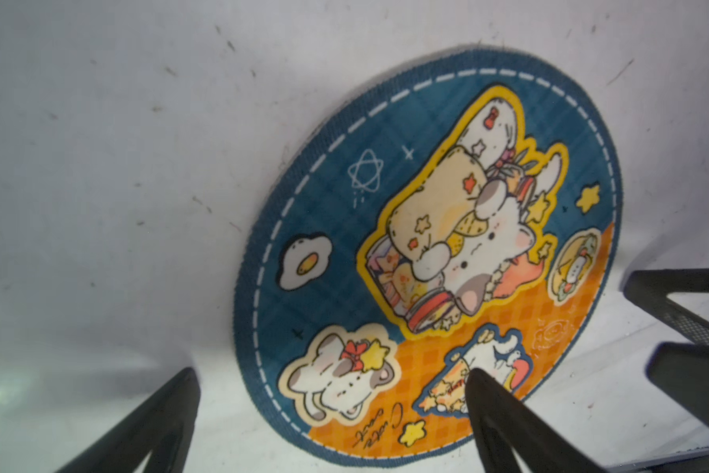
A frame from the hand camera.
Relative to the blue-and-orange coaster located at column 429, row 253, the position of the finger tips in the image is lower.
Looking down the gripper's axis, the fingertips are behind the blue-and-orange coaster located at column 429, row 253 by 2.6 centimetres.
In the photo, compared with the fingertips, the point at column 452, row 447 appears lower.
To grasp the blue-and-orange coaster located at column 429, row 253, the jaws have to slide right.
